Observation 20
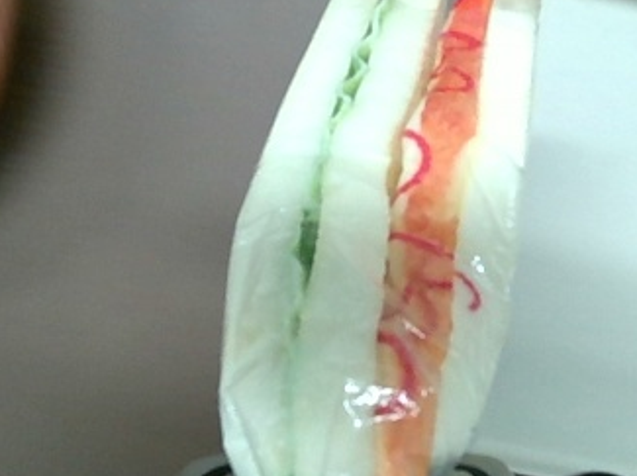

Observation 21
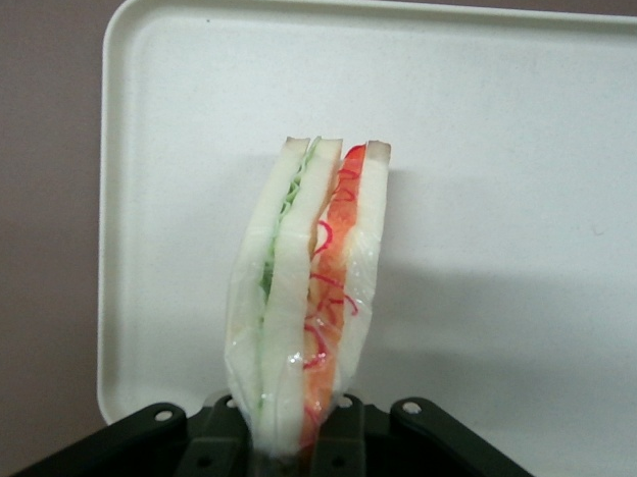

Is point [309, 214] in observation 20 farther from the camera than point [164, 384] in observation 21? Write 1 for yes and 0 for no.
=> 0
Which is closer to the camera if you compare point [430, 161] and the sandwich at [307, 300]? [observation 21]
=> The sandwich at [307, 300]
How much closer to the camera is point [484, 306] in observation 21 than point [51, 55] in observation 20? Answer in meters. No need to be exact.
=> 0.18 metres
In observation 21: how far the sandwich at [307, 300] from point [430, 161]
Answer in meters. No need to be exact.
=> ~0.14 metres
